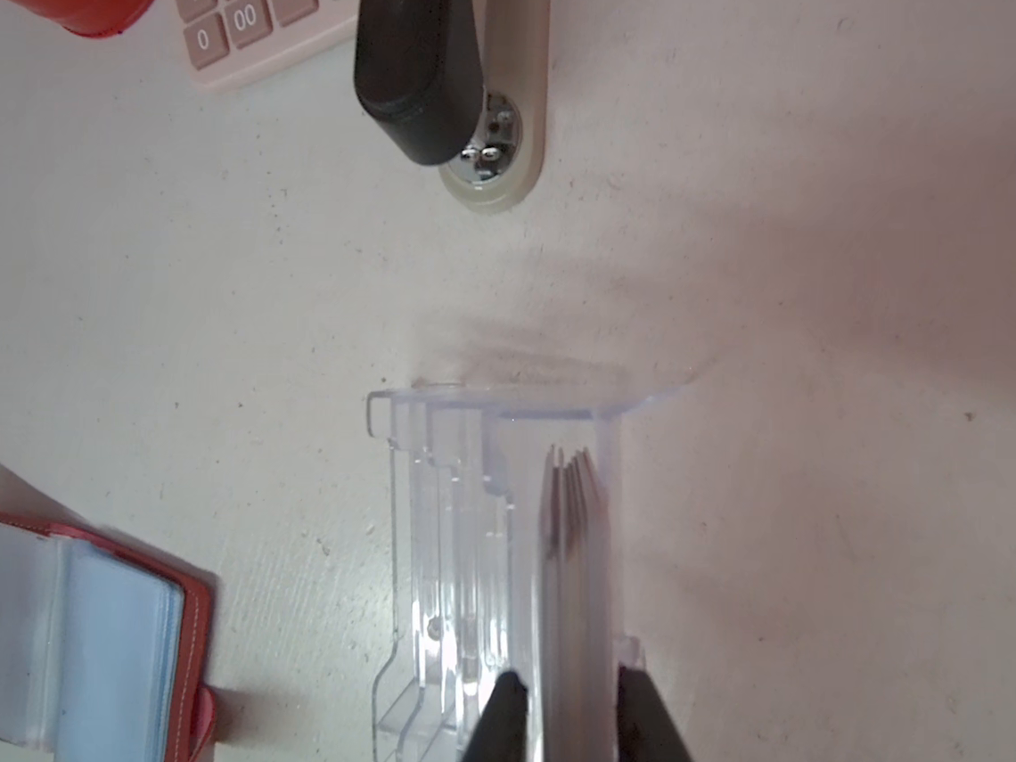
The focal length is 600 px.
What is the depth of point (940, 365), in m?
0.162
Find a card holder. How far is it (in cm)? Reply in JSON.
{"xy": [64, 624], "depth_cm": 27.3}
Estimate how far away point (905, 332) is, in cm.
16.5
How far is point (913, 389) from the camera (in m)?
0.164
